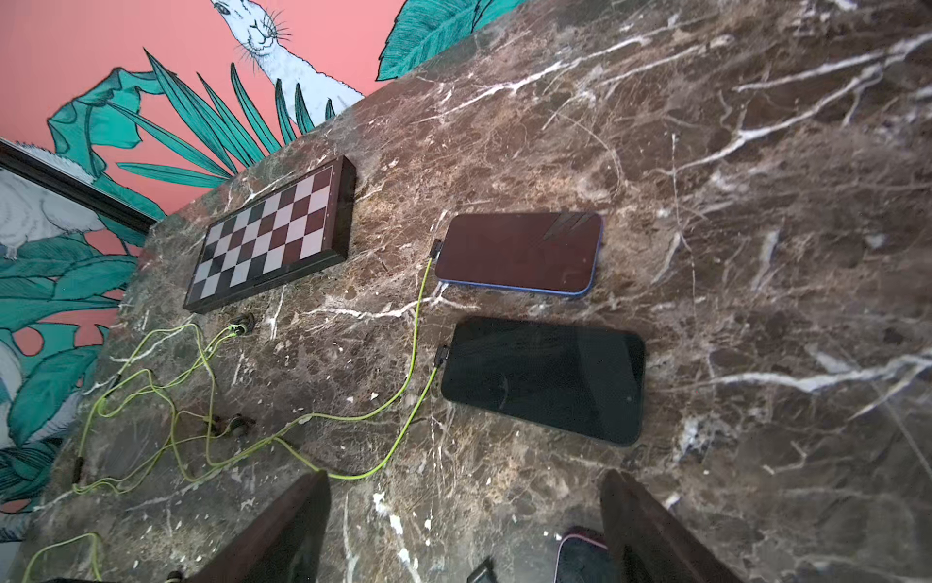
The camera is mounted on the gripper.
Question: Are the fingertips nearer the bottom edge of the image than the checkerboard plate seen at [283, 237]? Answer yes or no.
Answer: Yes

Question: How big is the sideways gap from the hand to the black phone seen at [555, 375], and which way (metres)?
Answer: Right by 0.066 metres

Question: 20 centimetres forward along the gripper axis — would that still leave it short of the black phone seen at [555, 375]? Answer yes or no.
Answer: No

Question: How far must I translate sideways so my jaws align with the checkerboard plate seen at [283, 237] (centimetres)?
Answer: Left by 23.3 centimetres

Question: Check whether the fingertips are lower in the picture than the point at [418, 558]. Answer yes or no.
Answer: No

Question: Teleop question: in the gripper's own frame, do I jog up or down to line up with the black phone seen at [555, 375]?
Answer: Down

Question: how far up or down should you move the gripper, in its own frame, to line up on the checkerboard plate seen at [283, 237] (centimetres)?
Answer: Down by 3.3 centimetres

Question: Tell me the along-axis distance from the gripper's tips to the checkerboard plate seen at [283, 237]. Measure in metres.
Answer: 0.343 metres

